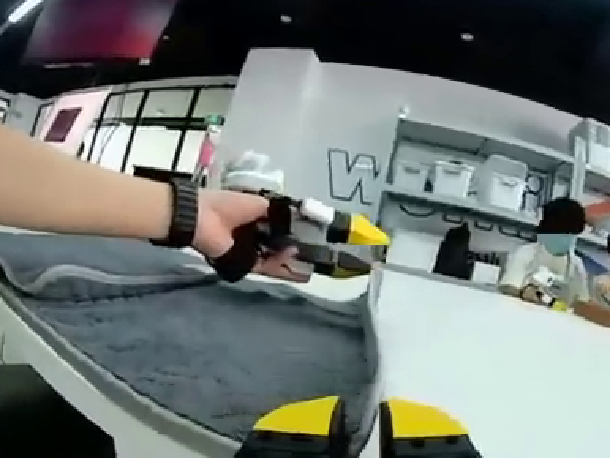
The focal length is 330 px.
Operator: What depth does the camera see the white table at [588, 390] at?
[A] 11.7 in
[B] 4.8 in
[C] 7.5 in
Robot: C
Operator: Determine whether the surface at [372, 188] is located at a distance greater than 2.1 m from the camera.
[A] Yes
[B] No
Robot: A
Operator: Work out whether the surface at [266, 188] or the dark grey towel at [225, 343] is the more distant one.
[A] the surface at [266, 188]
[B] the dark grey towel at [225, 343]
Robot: A
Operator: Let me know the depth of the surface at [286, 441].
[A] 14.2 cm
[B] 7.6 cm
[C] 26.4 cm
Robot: B
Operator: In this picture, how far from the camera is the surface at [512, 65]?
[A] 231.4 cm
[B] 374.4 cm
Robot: A
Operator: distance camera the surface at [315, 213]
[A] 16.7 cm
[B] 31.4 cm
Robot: B
